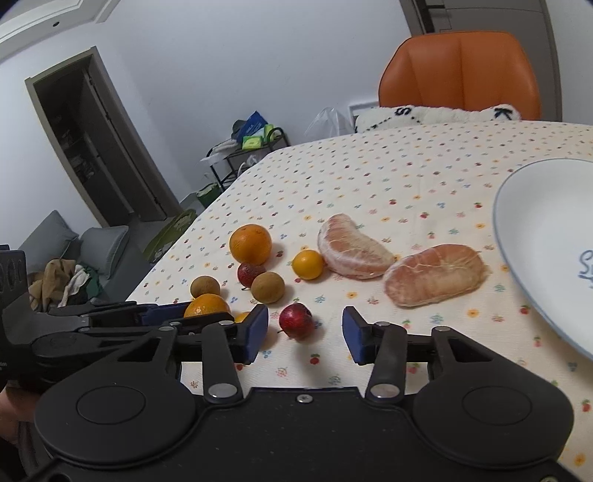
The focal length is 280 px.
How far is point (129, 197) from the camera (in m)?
2.73
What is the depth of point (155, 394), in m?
0.05
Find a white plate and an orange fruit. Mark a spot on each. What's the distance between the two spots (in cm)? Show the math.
White plate: pixel (542, 255), depth ≈ 14.5 cm
Orange fruit: pixel (250, 245), depth ≈ 24.7 cm
Difference in the image plane ≈ 22.1 cm
Depth difference = 24.7 - 14.5 = 10.2 cm
Straight-line distance = √(difference in the image plane² + depth difference²) = √(22.1² + 10.2²) = 24.3 cm
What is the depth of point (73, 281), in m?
1.17
